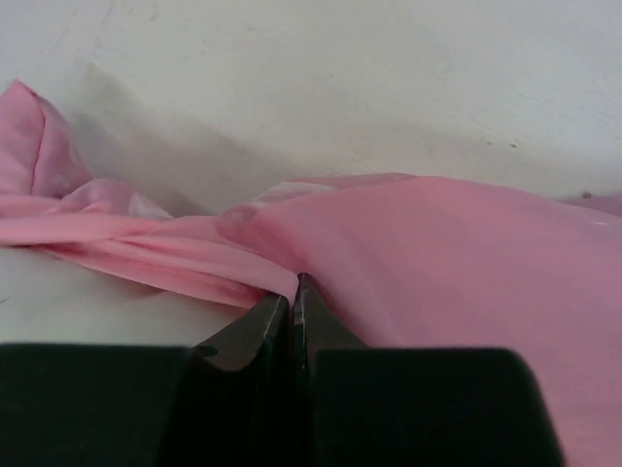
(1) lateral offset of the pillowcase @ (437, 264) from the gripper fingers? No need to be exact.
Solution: 7 centimeters right
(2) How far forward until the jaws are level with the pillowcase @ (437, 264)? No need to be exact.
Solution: 4 centimeters
